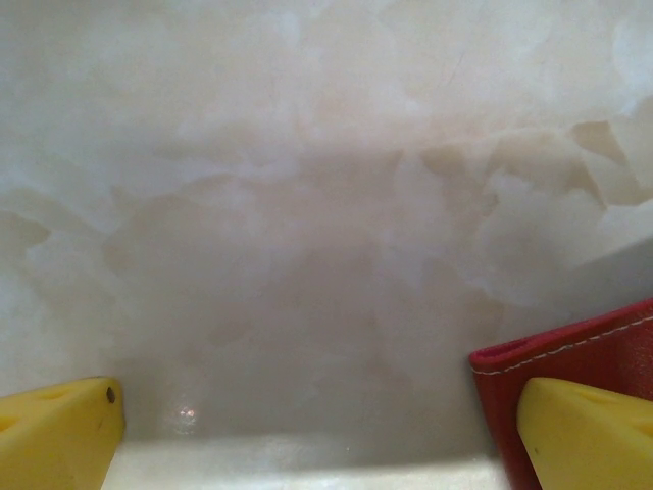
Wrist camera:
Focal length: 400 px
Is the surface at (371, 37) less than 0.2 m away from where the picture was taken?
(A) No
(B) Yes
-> B
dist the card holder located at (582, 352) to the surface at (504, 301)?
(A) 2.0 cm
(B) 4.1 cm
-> A
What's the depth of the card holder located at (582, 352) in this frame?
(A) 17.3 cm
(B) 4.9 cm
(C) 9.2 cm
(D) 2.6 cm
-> C
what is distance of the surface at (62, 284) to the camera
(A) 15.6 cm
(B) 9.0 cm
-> B
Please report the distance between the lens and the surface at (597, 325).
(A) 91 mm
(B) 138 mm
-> A
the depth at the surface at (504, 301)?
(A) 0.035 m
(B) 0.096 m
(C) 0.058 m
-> B
